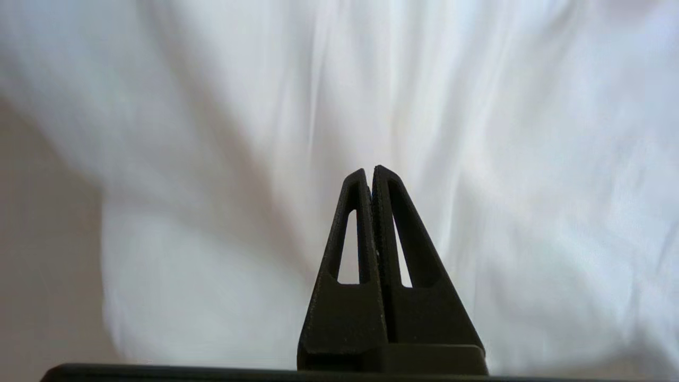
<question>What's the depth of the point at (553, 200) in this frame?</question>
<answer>23.1 cm</answer>
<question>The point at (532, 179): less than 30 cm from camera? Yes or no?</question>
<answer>yes</answer>
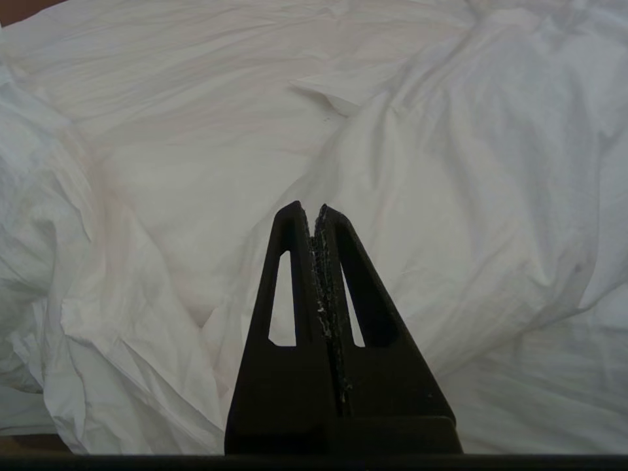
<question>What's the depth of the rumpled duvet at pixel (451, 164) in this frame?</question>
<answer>37.9 cm</answer>
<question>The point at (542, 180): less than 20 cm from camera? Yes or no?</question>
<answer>no</answer>
